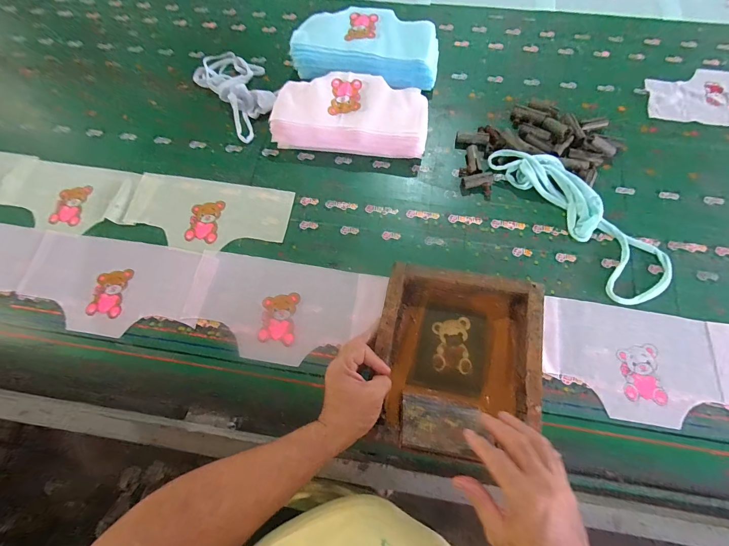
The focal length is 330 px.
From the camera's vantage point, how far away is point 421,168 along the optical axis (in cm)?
64.5

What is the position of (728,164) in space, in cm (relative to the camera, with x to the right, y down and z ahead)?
(70.6, -21.0, 63.2)

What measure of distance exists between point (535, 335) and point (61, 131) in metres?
1.09

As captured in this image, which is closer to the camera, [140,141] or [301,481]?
[301,481]

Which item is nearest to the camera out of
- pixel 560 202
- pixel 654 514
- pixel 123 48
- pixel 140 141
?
pixel 654 514

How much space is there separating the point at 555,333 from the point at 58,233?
3.003 feet

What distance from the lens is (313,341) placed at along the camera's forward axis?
1.726 feet

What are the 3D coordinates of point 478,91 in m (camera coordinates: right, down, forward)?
(0.249, -0.397, 0.713)

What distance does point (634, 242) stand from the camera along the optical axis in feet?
1.88

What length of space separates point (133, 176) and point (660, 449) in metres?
1.00

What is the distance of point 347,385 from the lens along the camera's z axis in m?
0.42

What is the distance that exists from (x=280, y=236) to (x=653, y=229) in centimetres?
68.0

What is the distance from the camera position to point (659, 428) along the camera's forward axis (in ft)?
1.55

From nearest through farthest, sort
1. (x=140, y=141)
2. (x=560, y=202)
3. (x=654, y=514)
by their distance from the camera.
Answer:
1. (x=654, y=514)
2. (x=560, y=202)
3. (x=140, y=141)

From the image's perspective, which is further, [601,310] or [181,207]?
[181,207]

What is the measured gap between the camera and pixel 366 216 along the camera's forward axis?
611mm

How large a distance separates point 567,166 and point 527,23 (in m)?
0.44

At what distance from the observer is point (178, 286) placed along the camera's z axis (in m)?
0.57

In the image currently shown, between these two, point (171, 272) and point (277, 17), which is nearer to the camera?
point (171, 272)

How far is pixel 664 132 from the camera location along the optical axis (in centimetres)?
66.0

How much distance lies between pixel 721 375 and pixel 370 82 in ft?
2.52

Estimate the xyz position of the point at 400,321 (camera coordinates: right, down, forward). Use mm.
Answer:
(59, 80, 536)

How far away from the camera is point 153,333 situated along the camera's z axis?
21.57 inches
